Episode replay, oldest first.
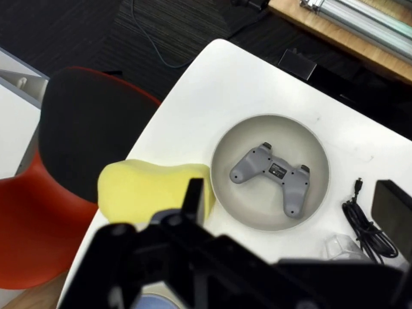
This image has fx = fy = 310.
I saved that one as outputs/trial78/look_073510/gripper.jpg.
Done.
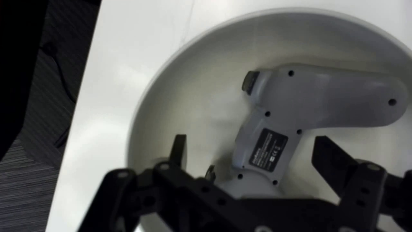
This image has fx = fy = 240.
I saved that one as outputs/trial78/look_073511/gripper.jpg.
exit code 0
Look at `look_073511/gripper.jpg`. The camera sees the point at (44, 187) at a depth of 111.8 cm.
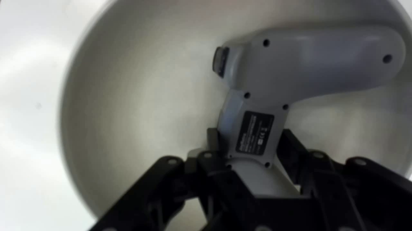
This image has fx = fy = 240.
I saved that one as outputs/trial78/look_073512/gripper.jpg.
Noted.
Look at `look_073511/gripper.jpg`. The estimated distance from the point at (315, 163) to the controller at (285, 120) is 3.4 cm.
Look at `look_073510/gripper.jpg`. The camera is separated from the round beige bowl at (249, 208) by 62.9 cm.
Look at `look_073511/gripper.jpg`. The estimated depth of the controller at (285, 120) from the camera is 16.7 cm.
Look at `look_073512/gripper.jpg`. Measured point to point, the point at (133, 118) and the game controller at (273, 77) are 10.6 cm apart.
